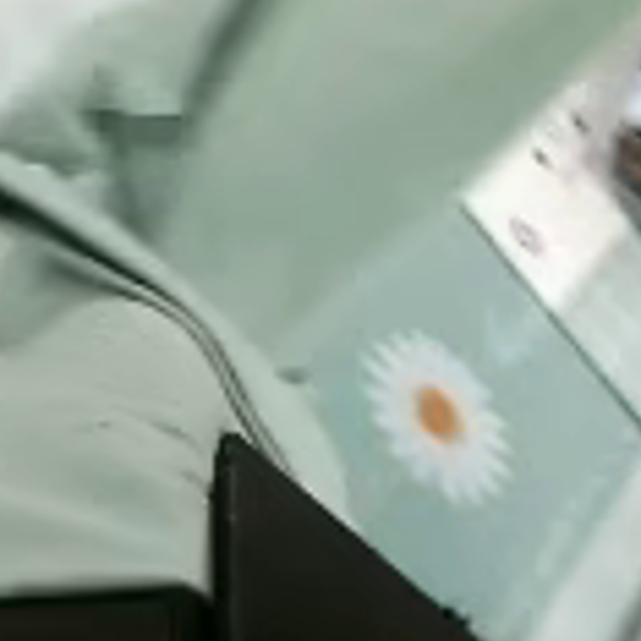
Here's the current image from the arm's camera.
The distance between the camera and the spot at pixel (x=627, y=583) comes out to 90.3 centimeters.
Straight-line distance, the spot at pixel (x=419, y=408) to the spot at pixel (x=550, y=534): 12.2 centimeters.
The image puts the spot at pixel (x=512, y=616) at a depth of 82.3 centimeters.
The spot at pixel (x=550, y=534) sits 88.1 centimeters from the camera.
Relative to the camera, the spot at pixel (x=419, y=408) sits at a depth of 86.2 centimeters.
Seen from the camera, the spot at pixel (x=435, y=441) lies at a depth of 85.7 centimeters.
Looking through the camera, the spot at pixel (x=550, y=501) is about 89.6 centimeters away.
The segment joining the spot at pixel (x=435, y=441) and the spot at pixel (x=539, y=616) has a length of 12.5 centimeters.
